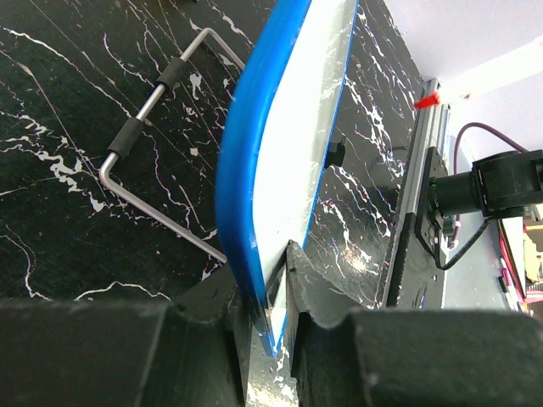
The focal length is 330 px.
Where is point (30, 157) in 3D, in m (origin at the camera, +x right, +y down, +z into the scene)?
(-0.121, -0.025, 0.164)

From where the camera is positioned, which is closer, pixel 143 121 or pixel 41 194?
pixel 41 194

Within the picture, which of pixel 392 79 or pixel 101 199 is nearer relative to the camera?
pixel 101 199

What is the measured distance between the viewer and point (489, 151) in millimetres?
779

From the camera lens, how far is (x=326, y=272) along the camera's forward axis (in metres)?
0.31

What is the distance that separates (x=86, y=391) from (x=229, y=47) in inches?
11.45

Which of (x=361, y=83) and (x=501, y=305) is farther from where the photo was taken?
(x=501, y=305)

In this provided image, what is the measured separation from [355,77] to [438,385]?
0.45 m

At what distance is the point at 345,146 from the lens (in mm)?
382

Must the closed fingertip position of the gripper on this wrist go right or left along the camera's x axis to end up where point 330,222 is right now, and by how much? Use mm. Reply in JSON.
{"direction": "right", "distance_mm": 60}

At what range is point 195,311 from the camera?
0.248 ft

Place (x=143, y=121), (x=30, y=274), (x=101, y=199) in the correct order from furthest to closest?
1. (x=143, y=121)
2. (x=101, y=199)
3. (x=30, y=274)

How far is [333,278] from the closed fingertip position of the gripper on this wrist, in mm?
187

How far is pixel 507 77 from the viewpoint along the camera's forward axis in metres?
0.10

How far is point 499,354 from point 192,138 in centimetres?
22.6

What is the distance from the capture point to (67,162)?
175 mm

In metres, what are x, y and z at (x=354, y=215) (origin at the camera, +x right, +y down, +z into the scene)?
(0.090, 0.010, 0.367)

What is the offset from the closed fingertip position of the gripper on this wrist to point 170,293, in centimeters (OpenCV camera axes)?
(-6.0, 3.4, 5.3)

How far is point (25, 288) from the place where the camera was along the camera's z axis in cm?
15.3

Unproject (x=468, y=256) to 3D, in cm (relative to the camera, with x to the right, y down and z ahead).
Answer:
(37.2, 9.5, 62.3)

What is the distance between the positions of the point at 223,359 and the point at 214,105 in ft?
0.71

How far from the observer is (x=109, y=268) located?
180mm

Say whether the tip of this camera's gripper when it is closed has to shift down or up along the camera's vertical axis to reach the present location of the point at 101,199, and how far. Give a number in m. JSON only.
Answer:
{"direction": "up", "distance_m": 0.023}

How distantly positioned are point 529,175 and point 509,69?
41.4cm

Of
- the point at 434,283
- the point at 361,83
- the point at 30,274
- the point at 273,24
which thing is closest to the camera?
the point at 273,24

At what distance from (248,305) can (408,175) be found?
0.46 meters

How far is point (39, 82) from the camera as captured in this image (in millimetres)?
172
